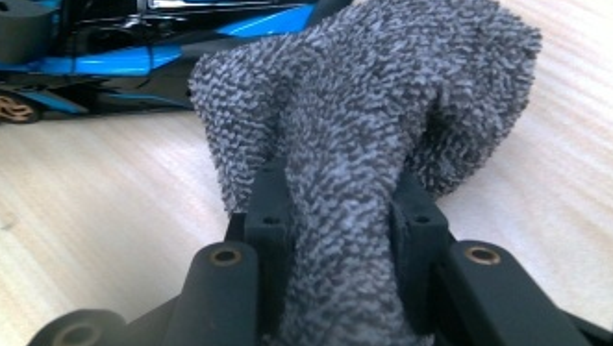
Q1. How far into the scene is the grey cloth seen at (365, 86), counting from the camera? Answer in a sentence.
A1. The estimated depth of the grey cloth seen at (365, 86) from the camera is 7.1 centimeters.

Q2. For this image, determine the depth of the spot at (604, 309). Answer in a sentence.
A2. The distance between the lens and the spot at (604, 309) is 11.0 centimeters.

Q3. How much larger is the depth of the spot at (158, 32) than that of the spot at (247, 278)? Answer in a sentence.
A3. Behind the spot at (247, 278), at a greater camera distance, sits the spot at (158, 32), by 5.7 centimeters.

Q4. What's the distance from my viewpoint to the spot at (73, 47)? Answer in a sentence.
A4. The range from the camera to the spot at (73, 47) is 12.0 centimeters.

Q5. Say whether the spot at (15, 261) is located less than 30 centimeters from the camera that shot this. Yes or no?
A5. yes

